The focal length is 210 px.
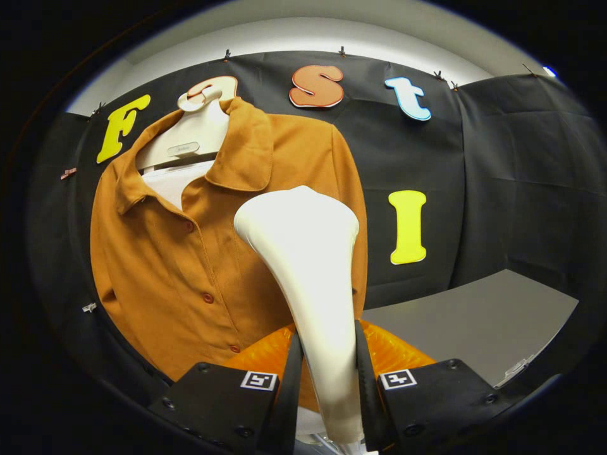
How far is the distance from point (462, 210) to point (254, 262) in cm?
96.8

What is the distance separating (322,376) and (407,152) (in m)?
0.827

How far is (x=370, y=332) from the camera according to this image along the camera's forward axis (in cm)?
10.9

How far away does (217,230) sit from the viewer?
0.220 metres

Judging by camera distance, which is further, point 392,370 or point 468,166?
point 468,166

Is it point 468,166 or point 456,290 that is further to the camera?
point 468,166

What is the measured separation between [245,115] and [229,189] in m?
0.108

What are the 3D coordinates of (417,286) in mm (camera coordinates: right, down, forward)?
(507, 304, 793)

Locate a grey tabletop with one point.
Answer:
[477,322]

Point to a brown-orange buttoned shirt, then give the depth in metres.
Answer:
[173, 265], 0.216 metres

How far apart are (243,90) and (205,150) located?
566 millimetres

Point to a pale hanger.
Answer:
[192,136]

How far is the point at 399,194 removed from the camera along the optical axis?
0.706 metres

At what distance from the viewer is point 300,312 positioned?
4.43 inches

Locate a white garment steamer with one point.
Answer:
(307, 265)

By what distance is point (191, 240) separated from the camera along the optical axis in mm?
214

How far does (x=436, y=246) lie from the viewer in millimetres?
773

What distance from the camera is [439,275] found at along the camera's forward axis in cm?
80.8

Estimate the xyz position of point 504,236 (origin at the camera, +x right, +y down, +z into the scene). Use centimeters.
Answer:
(87.2, 3.0, 58.7)

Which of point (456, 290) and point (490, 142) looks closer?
point (456, 290)

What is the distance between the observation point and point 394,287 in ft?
2.524
